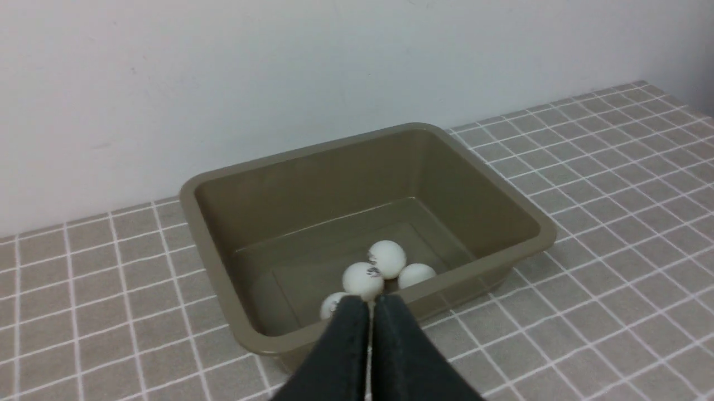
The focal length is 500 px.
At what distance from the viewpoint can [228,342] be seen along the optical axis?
0.461m

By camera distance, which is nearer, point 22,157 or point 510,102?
point 22,157

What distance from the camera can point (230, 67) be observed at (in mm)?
536

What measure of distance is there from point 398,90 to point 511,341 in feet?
1.168

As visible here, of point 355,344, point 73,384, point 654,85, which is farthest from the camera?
point 654,85

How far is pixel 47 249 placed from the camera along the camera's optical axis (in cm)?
53.8

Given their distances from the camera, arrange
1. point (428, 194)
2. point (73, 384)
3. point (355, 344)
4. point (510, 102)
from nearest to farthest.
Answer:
point (355, 344) → point (73, 384) → point (428, 194) → point (510, 102)

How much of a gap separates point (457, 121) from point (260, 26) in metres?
0.359

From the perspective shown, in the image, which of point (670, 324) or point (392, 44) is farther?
point (392, 44)

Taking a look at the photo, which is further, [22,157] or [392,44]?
[392,44]

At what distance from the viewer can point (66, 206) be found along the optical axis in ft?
1.823

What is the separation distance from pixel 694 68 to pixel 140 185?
105.3 cm

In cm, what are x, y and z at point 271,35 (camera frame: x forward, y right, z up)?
(53.3, -9.3, 18.1)

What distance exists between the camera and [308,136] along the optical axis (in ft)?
2.131

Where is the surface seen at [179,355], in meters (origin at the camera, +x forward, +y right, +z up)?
(0.447, -0.159, -0.132)

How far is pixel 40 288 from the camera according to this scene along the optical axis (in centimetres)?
49.9

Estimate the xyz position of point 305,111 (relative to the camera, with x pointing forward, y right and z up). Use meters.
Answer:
(0.623, -0.066, 0.118)

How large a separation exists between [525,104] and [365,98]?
1.022 ft

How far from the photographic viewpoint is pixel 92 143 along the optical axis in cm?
52.0

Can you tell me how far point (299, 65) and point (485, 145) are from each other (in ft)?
1.005

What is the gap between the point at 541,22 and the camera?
714 millimetres

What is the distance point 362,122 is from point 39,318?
427 millimetres

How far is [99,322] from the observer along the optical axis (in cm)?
47.1
